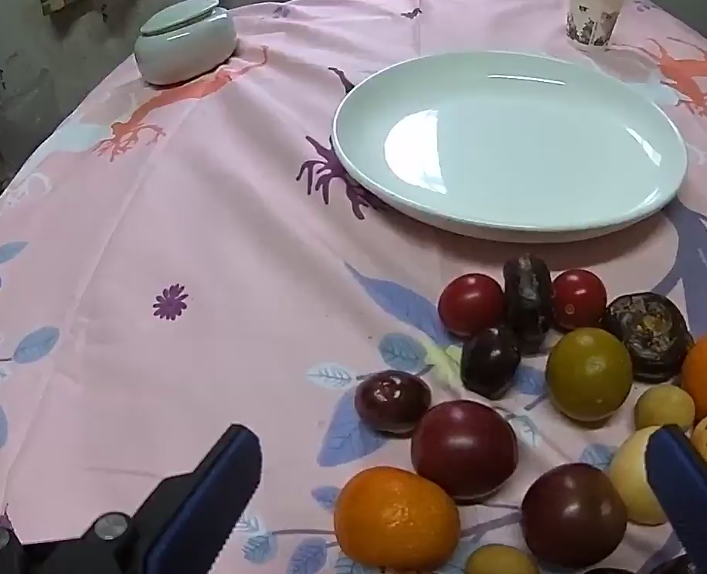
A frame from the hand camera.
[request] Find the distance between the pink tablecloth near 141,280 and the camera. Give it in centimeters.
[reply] That's 29.3 cm.
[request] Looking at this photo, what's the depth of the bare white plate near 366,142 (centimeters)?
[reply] Roughly 33.0 cm.
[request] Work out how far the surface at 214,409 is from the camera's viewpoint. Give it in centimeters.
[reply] 22.1 cm, roughly.
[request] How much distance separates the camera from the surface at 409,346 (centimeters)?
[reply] 22.5 cm from the camera.
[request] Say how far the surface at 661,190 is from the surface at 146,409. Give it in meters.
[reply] roughly 0.321 m
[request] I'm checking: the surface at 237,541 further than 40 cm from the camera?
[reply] no
